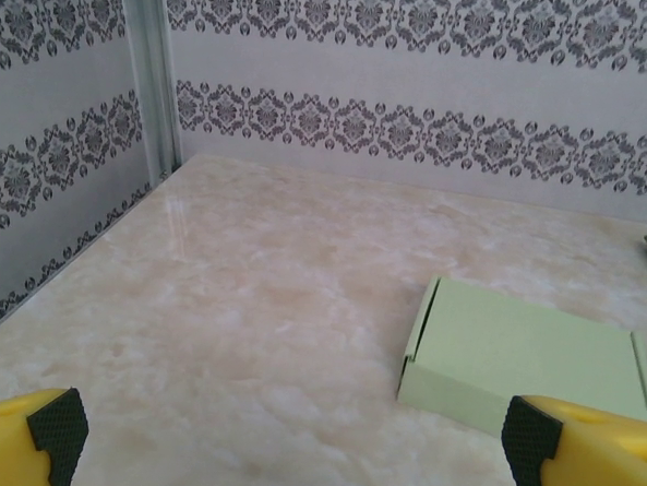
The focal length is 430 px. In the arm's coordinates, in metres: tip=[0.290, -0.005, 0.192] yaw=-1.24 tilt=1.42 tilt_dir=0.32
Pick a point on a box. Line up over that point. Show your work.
Box: at (483, 346)
Going straight down, the gripper lands: below the image
Error right in the image ≈ 0.144 m
Error up in the image ≈ 0.154 m
Image right, in the arm's axes = (cos(yaw), sin(yaw)) = (cos(-1.24), sin(-1.24)) = (0.325, -0.946)
Image up, in the arm's axes = (-sin(yaw), cos(yaw)) = (0.946, 0.325)
Move = error right × image right + error up × image up = 0.144 × (0.325, -0.946) + 0.154 × (0.946, 0.325) = (0.192, -0.086) m
New position = tip + move = (0.290, -0.005) + (0.192, -0.086) = (0.482, -0.091) m
Length of the move = √(0.192² + (-0.086)²) = 0.210 m
Lined up to begin with (within 0.02 m)? 0.210 ≥ 0.02, so no
